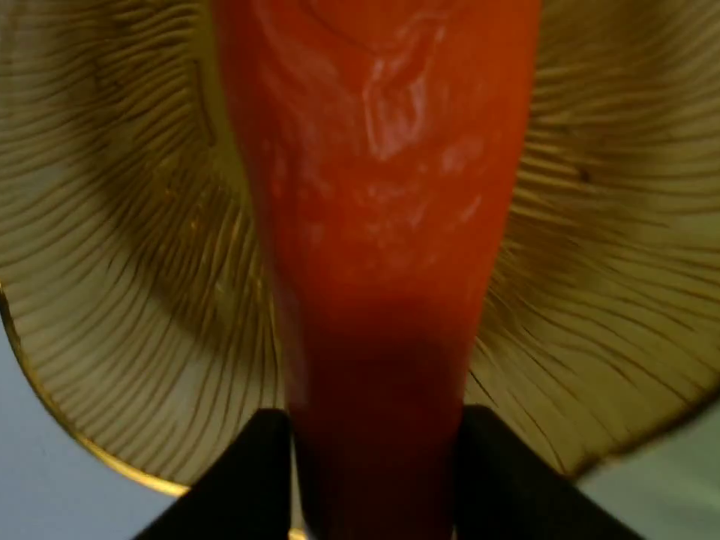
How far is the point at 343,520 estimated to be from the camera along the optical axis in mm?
102

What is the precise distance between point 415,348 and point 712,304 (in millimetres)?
109

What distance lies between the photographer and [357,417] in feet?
0.310

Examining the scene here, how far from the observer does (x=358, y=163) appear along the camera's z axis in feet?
0.263

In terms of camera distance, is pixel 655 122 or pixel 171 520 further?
pixel 655 122

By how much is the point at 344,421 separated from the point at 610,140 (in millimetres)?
124

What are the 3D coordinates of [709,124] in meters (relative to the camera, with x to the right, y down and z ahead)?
(0.084, -0.035, 0.167)

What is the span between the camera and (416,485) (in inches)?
3.96

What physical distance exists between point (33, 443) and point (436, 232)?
9.56 inches

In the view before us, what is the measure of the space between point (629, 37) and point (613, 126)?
0.023 m

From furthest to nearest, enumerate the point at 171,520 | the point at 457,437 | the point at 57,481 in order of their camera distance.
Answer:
the point at 57,481, the point at 457,437, the point at 171,520

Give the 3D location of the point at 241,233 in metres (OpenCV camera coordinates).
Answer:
(-0.039, -0.012, 0.226)

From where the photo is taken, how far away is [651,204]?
0.176 meters

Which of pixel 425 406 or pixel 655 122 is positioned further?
pixel 655 122

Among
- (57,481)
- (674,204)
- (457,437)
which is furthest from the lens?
(57,481)

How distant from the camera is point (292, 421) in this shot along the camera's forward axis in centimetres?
10.6

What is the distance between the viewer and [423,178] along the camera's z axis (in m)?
0.083

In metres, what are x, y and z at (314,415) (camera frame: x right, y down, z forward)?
(-0.007, 0.021, 0.098)

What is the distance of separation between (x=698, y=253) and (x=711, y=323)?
1.7cm

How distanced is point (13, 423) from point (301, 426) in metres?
0.220

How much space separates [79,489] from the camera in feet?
0.860

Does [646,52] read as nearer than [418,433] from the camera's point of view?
No

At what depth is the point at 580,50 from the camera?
187 millimetres
